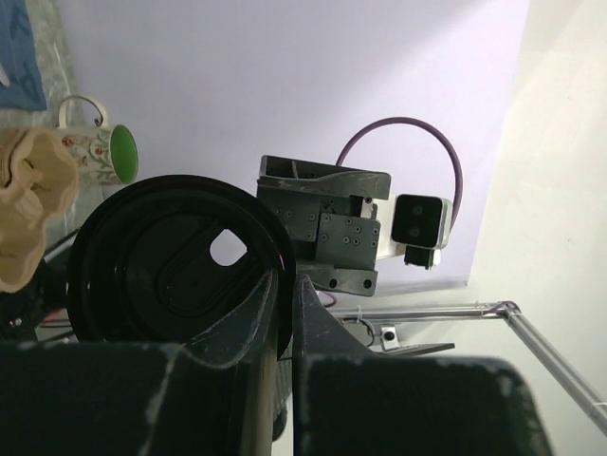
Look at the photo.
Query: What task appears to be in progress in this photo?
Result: A robotic gripper appears to be handling a round black object.
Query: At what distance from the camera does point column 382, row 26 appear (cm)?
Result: 70.0 centimetres
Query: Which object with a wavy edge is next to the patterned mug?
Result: The beige object
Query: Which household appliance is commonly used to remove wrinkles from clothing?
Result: An iron
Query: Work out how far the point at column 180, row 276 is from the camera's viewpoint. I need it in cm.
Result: 15.9 centimetres
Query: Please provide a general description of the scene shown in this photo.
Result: The view shows dark gripper fingers in the foreground beside a round, glossy black object with an opening in it. Another robotic gripper with a camera-like module and a curved cable is visible against a pale backdrop. At the left are a patterned mug with a green interior, a beige object with a wavy edge and a piece of blue material, while a metal frame stands at the lower right.
